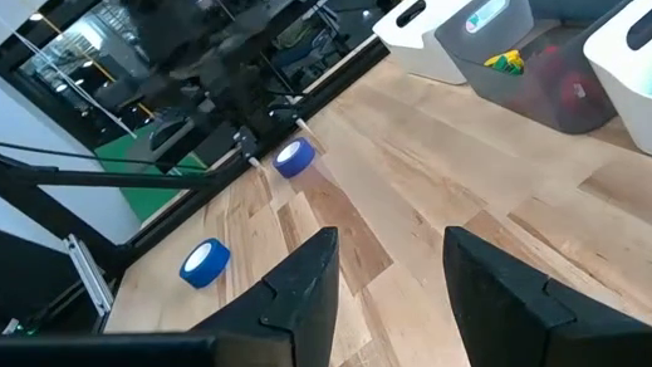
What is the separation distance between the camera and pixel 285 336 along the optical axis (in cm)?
5.8

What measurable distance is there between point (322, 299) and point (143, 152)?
1.215 m

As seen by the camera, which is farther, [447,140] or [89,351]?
[447,140]

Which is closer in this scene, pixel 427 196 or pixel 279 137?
pixel 427 196

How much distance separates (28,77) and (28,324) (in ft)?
11.105

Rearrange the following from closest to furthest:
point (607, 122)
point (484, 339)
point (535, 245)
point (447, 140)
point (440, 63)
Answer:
point (484, 339)
point (535, 245)
point (607, 122)
point (447, 140)
point (440, 63)

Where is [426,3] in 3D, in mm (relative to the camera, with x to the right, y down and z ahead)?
(156, -279, 607)

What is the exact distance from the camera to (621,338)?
1.67 inches

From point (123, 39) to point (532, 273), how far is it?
401.5 centimetres

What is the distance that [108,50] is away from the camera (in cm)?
346.9

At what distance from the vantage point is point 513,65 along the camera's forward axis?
0.399 meters

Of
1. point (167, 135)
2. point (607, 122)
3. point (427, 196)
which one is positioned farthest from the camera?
point (167, 135)

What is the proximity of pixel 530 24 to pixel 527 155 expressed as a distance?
0.709 feet

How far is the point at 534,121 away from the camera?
34.4 centimetres

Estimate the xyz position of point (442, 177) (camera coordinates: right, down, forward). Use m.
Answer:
(0.109, -0.005, 0.370)

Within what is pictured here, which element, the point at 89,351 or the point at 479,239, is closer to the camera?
the point at 89,351

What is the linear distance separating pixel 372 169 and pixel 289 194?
142 mm

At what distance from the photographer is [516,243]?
0.267m

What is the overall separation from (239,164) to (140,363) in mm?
714

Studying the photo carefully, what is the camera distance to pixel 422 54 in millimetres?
500

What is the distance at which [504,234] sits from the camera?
27.9cm

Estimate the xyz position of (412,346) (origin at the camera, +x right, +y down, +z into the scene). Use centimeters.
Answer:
(5.7, 10.7, 26.4)

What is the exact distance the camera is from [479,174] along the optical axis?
341 millimetres
